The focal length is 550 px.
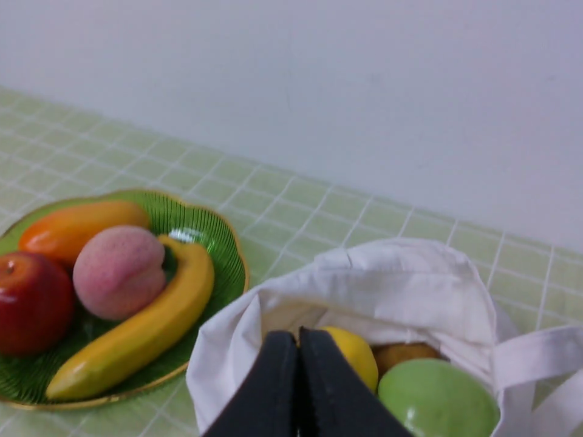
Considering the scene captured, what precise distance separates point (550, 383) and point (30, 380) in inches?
16.37

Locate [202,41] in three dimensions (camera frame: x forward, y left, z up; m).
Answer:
(0.634, 0.102, 0.203)

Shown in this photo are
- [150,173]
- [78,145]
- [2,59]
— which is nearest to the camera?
[150,173]

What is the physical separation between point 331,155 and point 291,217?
0.304ft

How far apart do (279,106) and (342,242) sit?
0.586ft

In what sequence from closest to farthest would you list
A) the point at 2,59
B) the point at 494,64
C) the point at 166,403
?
the point at 166,403, the point at 494,64, the point at 2,59

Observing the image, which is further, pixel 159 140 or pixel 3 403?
pixel 159 140

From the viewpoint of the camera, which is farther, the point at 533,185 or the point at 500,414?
the point at 533,185

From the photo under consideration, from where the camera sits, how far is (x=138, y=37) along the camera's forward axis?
26.50 inches

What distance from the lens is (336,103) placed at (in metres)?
0.603

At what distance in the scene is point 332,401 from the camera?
0.279ft

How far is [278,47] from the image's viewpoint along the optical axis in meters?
0.594

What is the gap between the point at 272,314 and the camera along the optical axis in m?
0.384

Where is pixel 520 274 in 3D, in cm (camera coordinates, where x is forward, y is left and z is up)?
(55.3, -22.7, -5.5)

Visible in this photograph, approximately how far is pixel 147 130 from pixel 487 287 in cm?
48.0

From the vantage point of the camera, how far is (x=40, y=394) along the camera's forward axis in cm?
42.1

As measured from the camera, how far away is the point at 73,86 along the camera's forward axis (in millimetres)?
778

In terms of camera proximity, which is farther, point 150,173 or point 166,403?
point 150,173

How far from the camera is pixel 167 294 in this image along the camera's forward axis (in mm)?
462

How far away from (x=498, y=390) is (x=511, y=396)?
14 mm

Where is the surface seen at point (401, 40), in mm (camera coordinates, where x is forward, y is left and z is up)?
(532, -104, 169)

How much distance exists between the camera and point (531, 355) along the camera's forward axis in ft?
1.028
